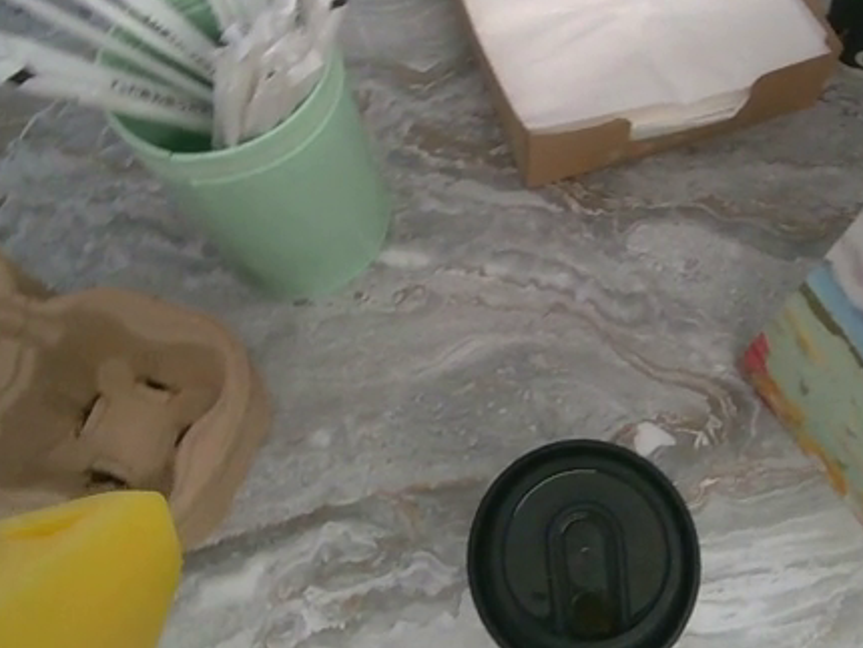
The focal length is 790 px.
<question>Viewing this image upside down (turned, not mirrored), which side of the mint cup near [292, 203] is the brown pulp cup carrier near [39, 398] on, right or left?</question>
<answer>right</answer>
<question>Counting pixel columns from the left edge, does the mint cup near [292, 203] sit in a higher-numbered column than the brown pulp cup carrier near [39, 398]?</question>
<answer>yes</answer>
<question>If you pan a magnifier downward starting at the photo's top edge, which of the mint cup near [292, 203] or the brown pulp cup carrier near [39, 398] does it pass over first?</question>
<answer>the mint cup</answer>
